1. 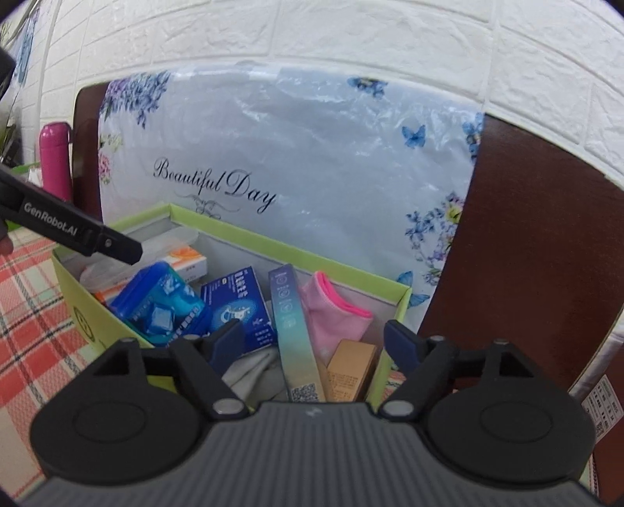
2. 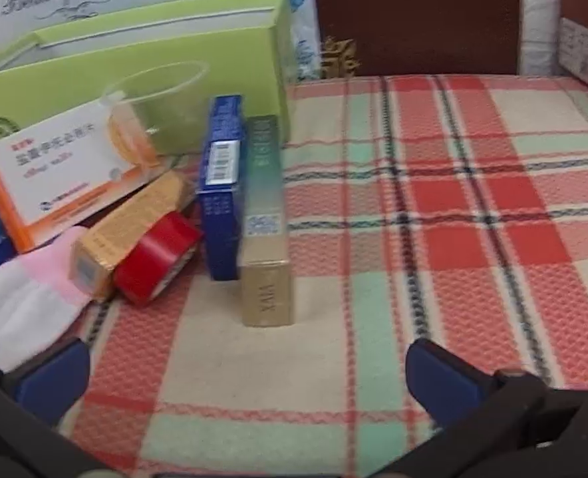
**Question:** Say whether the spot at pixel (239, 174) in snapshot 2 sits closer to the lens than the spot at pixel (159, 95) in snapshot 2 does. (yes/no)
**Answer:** yes

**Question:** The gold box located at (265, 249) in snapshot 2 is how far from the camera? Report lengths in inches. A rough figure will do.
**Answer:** 8 inches

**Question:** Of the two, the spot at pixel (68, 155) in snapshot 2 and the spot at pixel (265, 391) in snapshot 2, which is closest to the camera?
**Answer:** the spot at pixel (265, 391) in snapshot 2

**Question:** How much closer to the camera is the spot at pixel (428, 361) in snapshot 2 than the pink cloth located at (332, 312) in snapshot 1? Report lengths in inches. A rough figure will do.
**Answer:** 5 inches

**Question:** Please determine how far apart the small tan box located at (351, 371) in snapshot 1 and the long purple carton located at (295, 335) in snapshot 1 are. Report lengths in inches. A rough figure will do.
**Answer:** 2 inches

